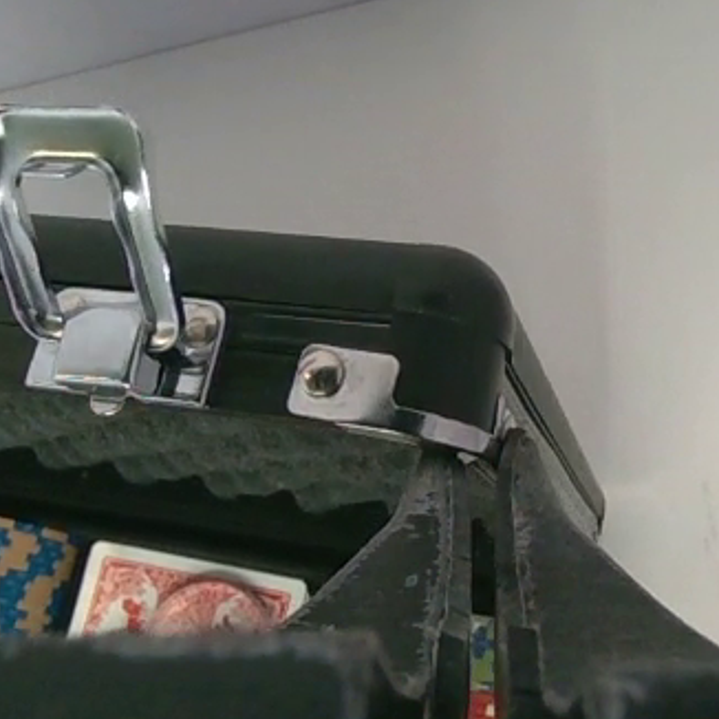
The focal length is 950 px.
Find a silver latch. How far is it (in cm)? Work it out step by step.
Position in the image: (129, 340)
Endpoints: (61, 109), (137, 397)
Apparent span = √((137 − 61)² + (397 − 109)²) = 298 px
Real span ≈ 3.9 cm
Depth = focal length × real span / apparent span = 950 × 3.9 / 298 = 12.4 cm
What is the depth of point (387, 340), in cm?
13.1
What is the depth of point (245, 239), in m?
0.138
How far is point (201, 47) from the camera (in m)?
0.464
